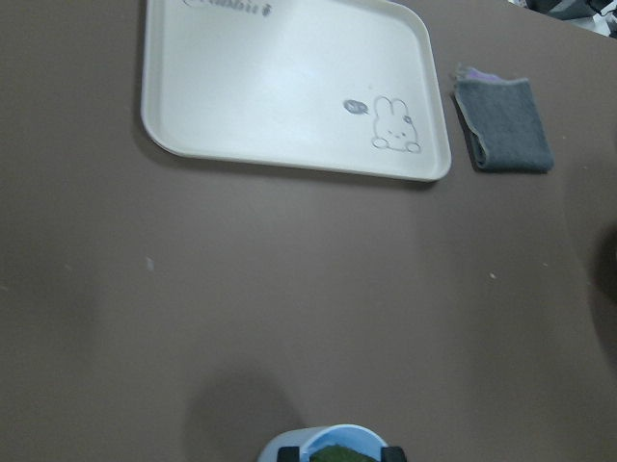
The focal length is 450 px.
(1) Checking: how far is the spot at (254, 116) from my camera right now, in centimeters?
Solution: 39.8
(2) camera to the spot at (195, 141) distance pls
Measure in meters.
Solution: 0.366
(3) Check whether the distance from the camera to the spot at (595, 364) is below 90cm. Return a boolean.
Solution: true
